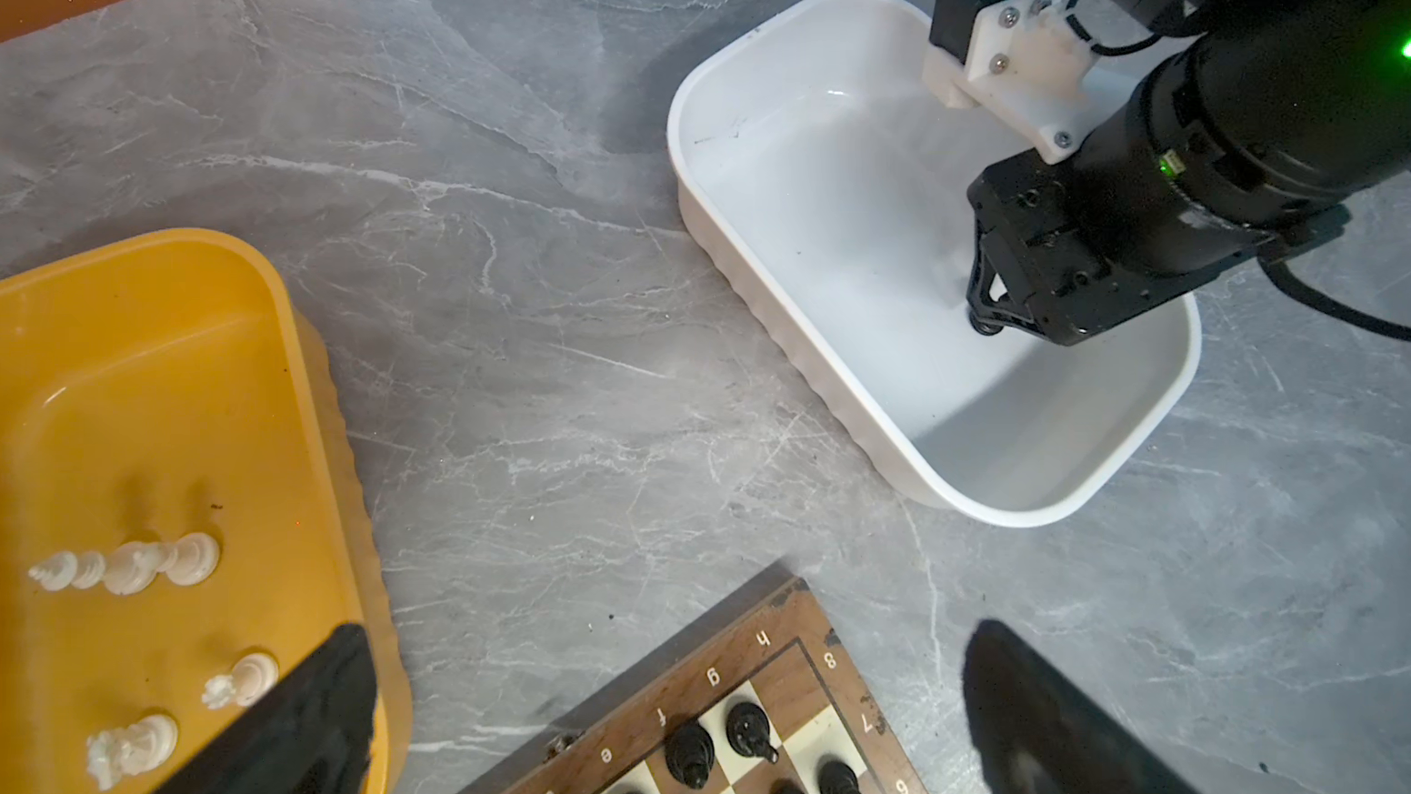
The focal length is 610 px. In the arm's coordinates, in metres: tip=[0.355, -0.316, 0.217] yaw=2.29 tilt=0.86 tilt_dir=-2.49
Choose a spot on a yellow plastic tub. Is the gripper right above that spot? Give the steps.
Yellow plastic tub: pixel (105, 361)
Where the gripper would land: (634, 611)
Offset right in the picture ≈ -0.251 m
Offset up in the picture ≈ 0.105 m
Picture right, in the arm's axes = (cos(yaw), sin(yaw)) = (cos(2.29), sin(2.29)) = (-0.659, 0.752)
Picture up, in the arm's axes = (-sin(yaw), cos(yaw)) = (-0.752, -0.659)
Move = offset right × picture right + offset up × picture up = -0.251 × (-0.659, 0.752) + 0.105 × (-0.752, -0.659) = (0.086, -0.258) m
Target = tip + move = (0.355, -0.316) + (0.086, -0.258) = (0.441, -0.574) m
Length of the move = √(0.086² + (-0.258)²) = 0.272 m
Lined up (within 0.02 m)? 0.272 ≥ 0.02, so no
